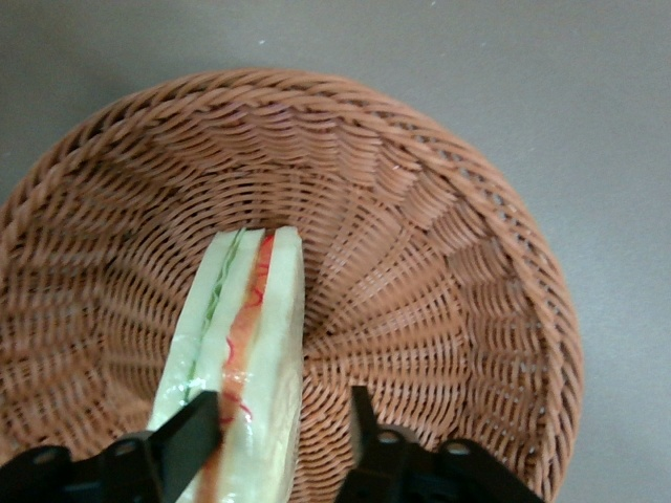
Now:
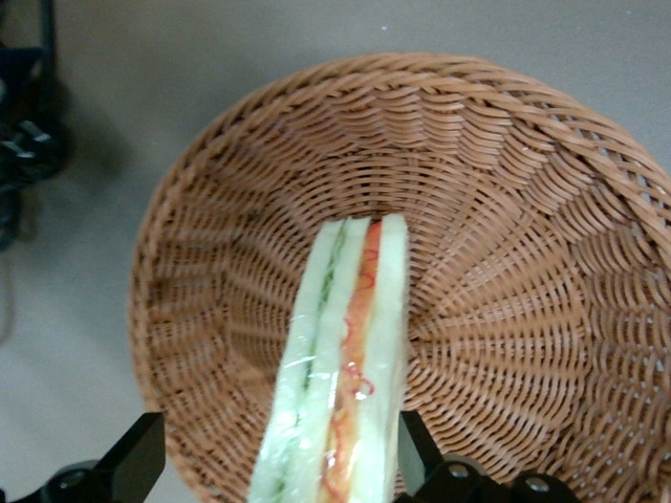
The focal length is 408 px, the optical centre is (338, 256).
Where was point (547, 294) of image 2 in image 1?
[428, 306]
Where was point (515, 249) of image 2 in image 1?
[396, 264]
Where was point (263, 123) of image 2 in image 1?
[127, 137]
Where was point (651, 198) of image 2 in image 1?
[506, 216]
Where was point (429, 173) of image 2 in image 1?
[311, 190]
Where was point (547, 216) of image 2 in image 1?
[424, 231]
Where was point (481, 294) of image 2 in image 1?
[366, 310]
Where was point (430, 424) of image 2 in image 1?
[325, 442]
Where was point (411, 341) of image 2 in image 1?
[303, 359]
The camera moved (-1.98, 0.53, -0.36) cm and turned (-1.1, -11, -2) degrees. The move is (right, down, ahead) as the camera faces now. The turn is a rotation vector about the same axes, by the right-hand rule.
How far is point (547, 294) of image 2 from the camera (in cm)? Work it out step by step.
Match in image 1: (428, 306)
Lens distortion: small
Corrected for the turn = (428, 306) rotated by (1.1, 11, 2) degrees = (513, 306)
Shift in x = 513 - 547 = -34 px
Pixels from centre = 513 - 338 = 175 px
Depth = (focal length · move right - pixels from centre · move ahead) / shift = (408 · (-1.98) - 175 · (-0.36)) / (-34) = (-807.84 - (-63)) / (-34) = -744.84 / (-34) = 21.9 cm
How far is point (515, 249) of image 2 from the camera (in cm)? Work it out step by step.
Match in image 1: (396, 264)
Lens distortion: small
Corrected for the turn = (396, 264) rotated by (1.1, 11, 2) degrees = (479, 260)
Shift in x = 479 - 515 = -36 px
Pixels from centre = 479 - 338 = 141 px
Depth = (focal length · move right - pixels from centre · move ahead) / shift = (408 · (-1.98) - 141 · (-0.36)) / (-36) = (-807.84 - (-50.76)) / (-36) = -757.08 / (-36) = 21.0 cm
